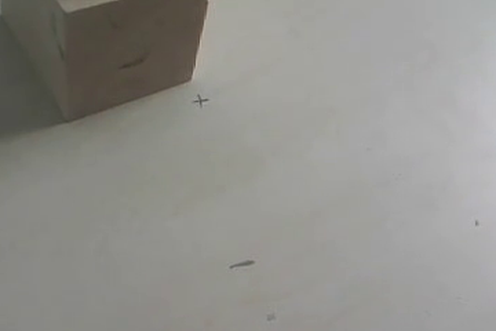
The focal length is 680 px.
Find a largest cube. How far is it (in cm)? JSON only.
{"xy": [106, 48], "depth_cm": 33.0}
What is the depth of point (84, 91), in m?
0.348
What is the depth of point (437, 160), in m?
0.419
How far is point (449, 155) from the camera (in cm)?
42.3
